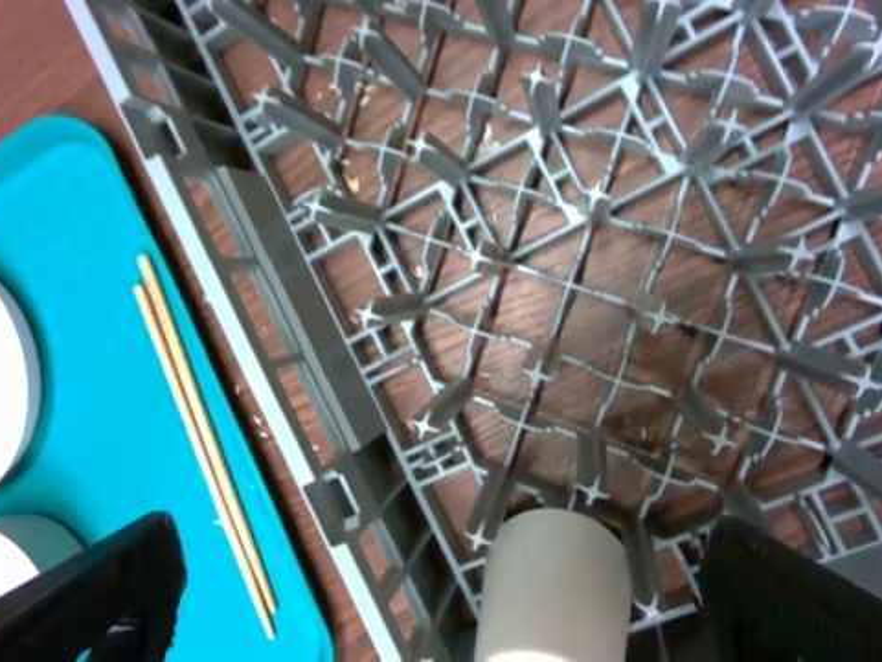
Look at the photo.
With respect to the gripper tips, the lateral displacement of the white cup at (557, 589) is 5.1 centimeters to the right.
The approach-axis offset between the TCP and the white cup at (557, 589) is 11.8 centimeters.
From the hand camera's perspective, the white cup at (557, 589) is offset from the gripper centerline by 14.1 centimeters down.
